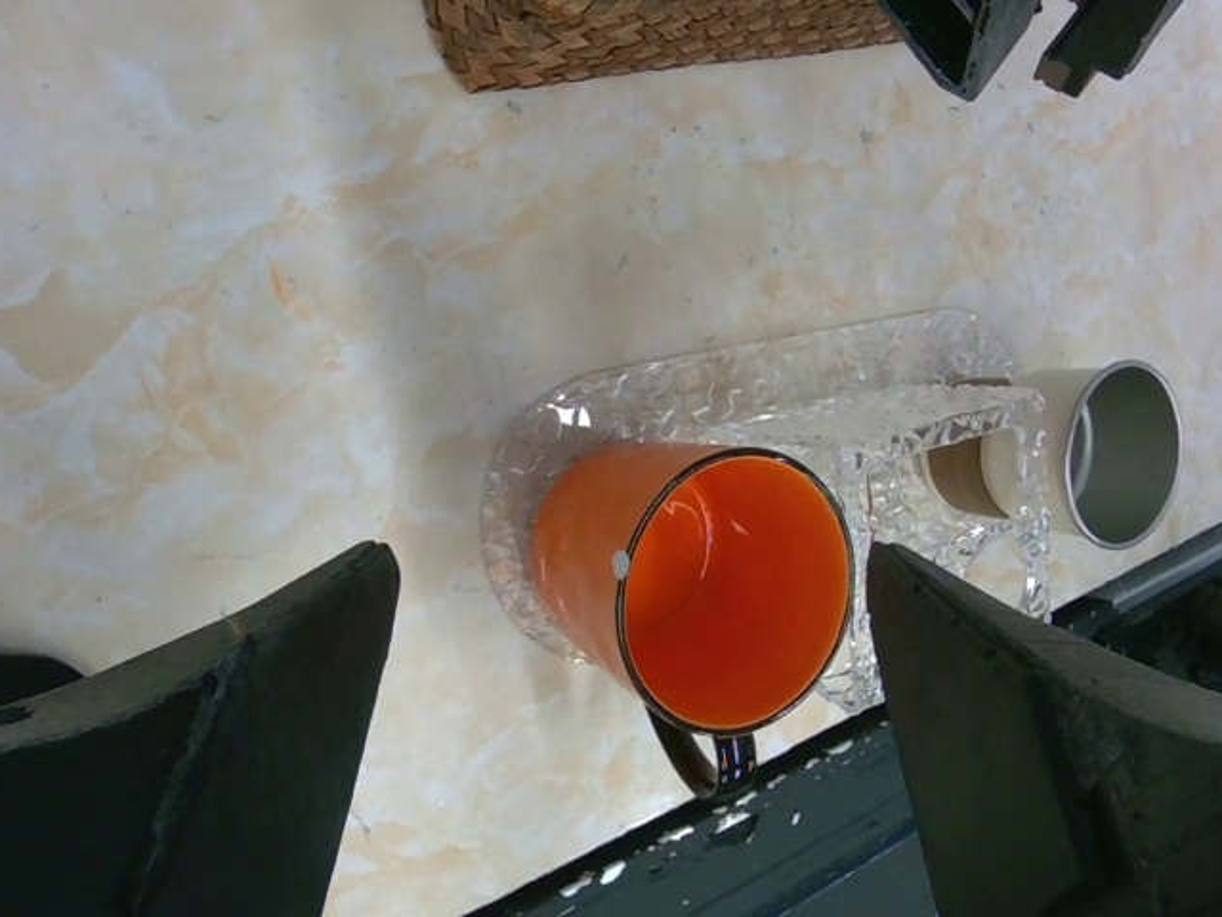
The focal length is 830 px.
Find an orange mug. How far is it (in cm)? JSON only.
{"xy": [690, 539], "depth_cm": 33.5}
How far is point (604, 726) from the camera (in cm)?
33.8
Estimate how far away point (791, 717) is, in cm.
38.1
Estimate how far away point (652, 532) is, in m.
0.332
